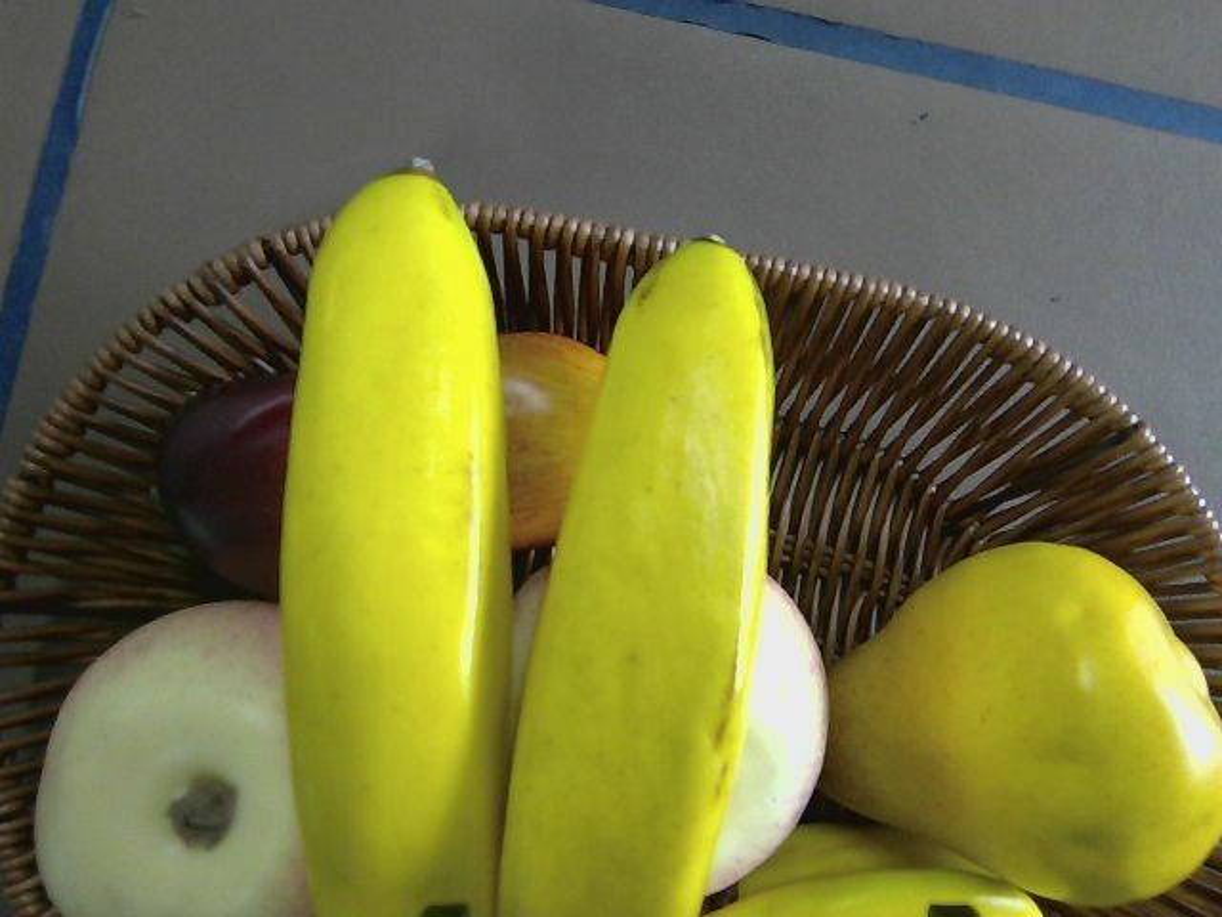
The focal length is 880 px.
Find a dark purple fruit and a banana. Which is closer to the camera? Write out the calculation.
Dark purple fruit: at (222, 457), depth ≈ 19.6 cm
Banana: at (631, 726), depth ≈ 14.3 cm
Compare the depths: 14.3 < 19.6
Closer to the camera: banana
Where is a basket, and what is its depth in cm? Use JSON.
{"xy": [940, 438], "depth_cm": 23.4}
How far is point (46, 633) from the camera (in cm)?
21.9
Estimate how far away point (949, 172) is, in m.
0.254
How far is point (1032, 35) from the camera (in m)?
0.254
